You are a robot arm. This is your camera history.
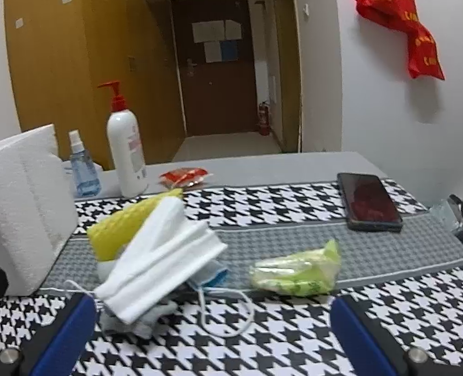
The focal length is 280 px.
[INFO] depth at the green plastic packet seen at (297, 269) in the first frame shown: 23.0 centimetres.
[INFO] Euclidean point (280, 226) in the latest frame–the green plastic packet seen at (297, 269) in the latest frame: 12.3 centimetres.
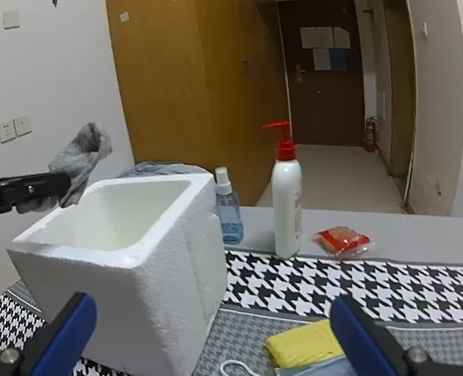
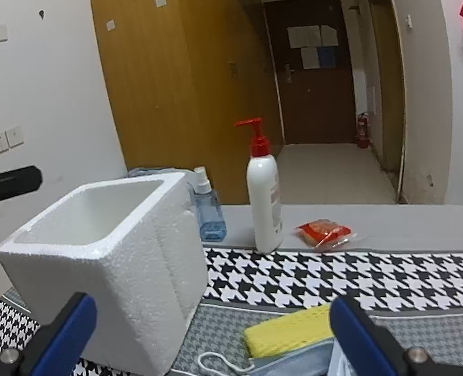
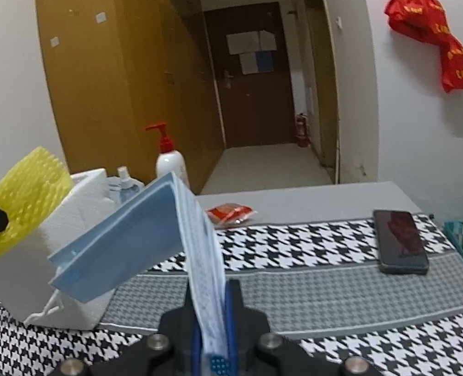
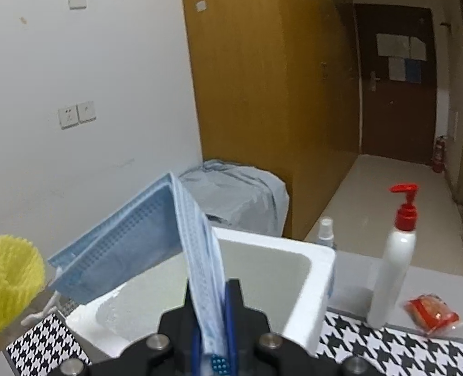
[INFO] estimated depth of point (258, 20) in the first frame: 335.4 centimetres.
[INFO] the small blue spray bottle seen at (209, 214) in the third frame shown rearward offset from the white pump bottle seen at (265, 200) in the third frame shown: 8.0 centimetres.
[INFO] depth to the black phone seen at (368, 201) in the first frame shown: 36.7 centimetres.
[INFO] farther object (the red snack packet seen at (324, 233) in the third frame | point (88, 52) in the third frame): Point (88, 52) in the third frame.
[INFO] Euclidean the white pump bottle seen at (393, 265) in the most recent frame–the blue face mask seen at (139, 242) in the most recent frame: 28.4 centimetres.
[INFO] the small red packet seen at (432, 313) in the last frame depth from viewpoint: 29.2 centimetres.
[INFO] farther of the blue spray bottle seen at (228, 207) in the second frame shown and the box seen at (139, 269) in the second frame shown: The blue spray bottle.
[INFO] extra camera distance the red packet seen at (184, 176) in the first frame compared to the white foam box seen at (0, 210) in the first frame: 25.7 centimetres.
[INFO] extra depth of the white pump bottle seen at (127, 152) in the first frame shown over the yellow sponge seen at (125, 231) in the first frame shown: 16.3 centimetres.
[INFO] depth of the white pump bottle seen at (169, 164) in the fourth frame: 46.7 centimetres.
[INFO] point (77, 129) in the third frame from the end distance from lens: 135.5 centimetres.
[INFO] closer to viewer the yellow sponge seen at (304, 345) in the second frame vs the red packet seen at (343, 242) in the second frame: The yellow sponge.
